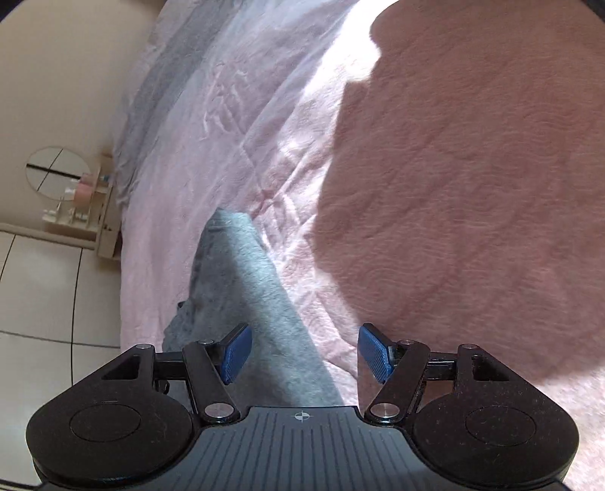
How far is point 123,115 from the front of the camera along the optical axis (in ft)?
2.946

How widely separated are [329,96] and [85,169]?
193.1 cm

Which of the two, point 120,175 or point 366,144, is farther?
point 120,175

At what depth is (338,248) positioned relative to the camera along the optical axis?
171mm

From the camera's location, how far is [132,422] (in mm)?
46

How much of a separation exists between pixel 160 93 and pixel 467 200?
106.8cm

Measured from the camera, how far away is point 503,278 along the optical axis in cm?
10.0

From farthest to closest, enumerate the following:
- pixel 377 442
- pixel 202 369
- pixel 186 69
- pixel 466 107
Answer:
pixel 186 69
pixel 466 107
pixel 202 369
pixel 377 442

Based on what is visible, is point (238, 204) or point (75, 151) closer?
point (238, 204)

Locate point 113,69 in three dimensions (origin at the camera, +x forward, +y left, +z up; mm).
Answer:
(1008, 1030, 1046)

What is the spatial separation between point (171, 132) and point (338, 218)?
0.640 metres

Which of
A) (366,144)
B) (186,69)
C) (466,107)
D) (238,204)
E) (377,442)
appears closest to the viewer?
(377,442)

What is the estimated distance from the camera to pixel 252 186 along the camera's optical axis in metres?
0.259

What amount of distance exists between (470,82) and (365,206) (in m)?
0.105

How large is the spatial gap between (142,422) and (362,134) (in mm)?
187

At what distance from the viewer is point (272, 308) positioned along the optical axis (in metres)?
0.191

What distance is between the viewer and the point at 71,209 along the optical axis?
57.62 inches

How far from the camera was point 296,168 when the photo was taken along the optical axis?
0.214 metres

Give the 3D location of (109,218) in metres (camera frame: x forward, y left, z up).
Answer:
(1.385, 1.145, 0.251)

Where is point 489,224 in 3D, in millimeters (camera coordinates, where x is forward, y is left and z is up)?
(110, -87, 17)

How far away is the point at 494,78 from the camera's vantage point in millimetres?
108

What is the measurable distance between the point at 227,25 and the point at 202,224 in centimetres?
66.4

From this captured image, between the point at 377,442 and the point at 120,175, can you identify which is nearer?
the point at 377,442
